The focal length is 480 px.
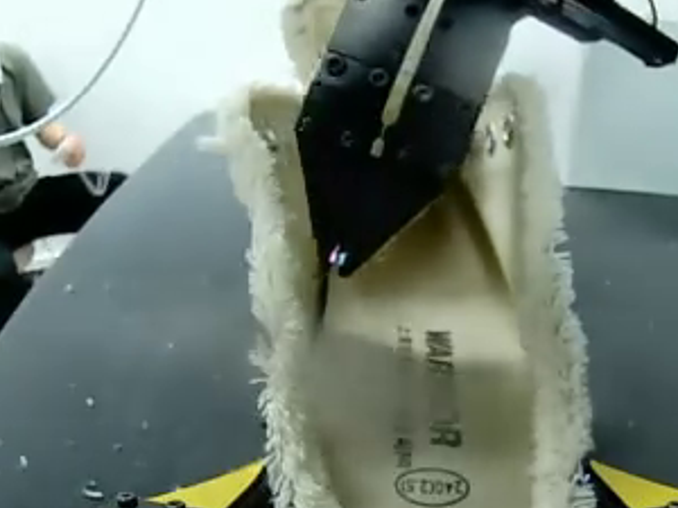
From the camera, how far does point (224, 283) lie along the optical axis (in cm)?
23.2

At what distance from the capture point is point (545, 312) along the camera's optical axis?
100mm

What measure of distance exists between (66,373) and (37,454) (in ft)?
0.148

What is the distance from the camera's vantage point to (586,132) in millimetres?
311

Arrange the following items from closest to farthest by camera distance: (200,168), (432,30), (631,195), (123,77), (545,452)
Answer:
(545,452) → (432,30) → (631,195) → (200,168) → (123,77)

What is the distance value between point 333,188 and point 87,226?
10.54 inches

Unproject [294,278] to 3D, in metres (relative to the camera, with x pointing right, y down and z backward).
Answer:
(-0.011, 0.006, -0.113)

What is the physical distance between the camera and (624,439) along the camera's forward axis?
0.423 ft

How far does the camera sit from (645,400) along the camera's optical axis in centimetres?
14.3

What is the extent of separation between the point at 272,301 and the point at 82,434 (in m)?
0.105

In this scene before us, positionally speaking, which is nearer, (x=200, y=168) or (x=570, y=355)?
(x=570, y=355)

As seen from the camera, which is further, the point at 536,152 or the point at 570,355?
the point at 536,152

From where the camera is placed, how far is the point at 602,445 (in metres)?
0.128

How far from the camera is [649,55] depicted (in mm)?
112

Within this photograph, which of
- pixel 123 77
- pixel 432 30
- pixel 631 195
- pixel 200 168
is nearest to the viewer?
pixel 432 30

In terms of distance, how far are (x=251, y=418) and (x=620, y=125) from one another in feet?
1.047

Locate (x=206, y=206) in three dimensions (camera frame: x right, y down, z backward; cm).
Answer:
(-9.3, -3.4, -32.5)

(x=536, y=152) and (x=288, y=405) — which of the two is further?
(x=536, y=152)

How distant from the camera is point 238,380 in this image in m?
0.170

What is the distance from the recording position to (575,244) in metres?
0.250

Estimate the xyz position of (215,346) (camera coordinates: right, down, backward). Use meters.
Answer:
(-0.051, 0.036, -0.189)

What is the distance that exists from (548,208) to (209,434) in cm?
12.5

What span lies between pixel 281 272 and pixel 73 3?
180.9cm
